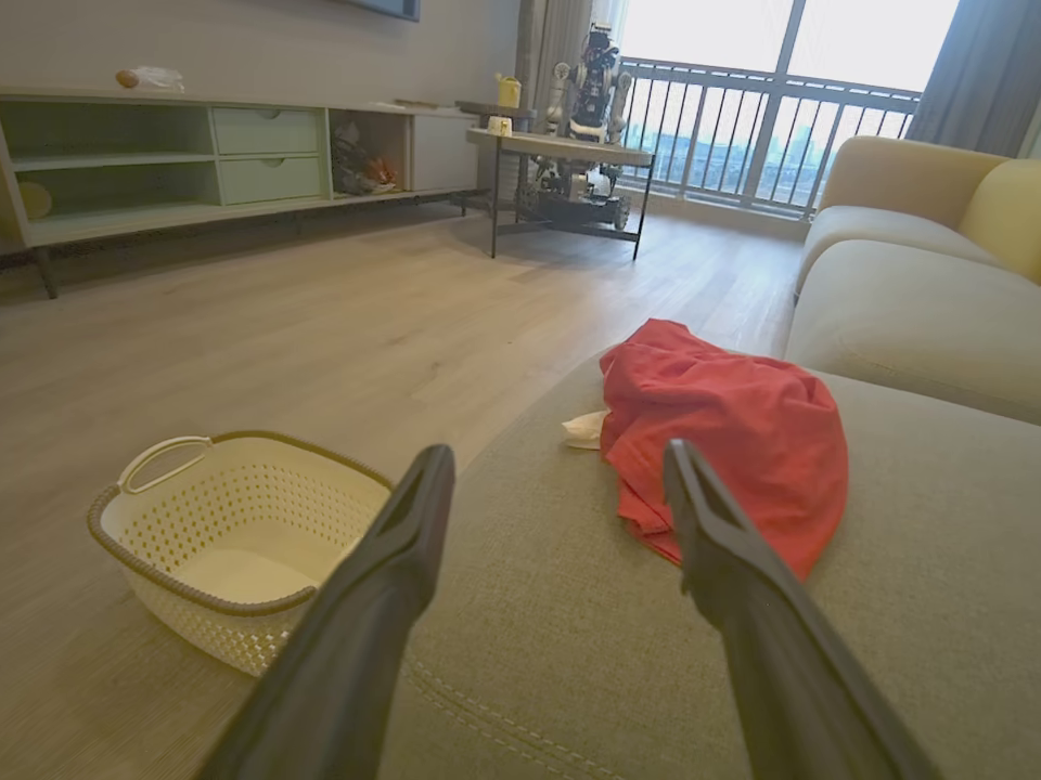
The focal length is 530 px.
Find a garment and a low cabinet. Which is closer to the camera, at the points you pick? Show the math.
Garment: pixel (728, 433), depth: about 29.4 cm
Low cabinet: pixel (187, 153), depth: about 158.2 cm
Comparison: 29.4 < 158.2
Closer to the camera: garment
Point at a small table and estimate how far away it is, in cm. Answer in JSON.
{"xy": [565, 146], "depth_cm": 202.6}
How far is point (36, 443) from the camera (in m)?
0.855
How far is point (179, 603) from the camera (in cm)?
49.9
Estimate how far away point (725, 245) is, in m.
3.092
